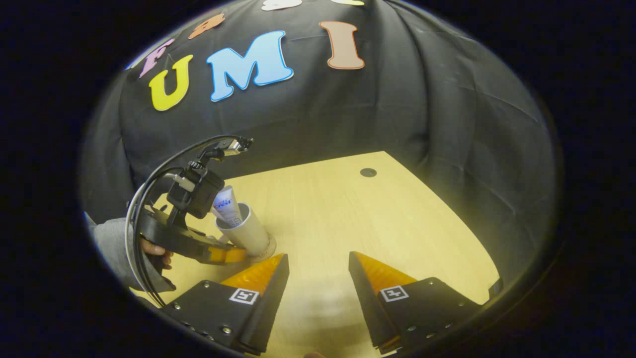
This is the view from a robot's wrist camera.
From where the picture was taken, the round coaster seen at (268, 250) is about 288 mm away.
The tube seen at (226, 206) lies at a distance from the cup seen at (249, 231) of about 65 mm.
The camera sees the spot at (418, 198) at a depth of 371 mm.
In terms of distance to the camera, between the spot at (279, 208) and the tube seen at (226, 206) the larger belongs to the spot at (279, 208).
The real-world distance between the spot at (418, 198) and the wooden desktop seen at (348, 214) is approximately 204 mm.
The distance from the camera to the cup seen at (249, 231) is 241 mm.
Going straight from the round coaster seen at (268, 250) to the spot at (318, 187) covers 252 mm.
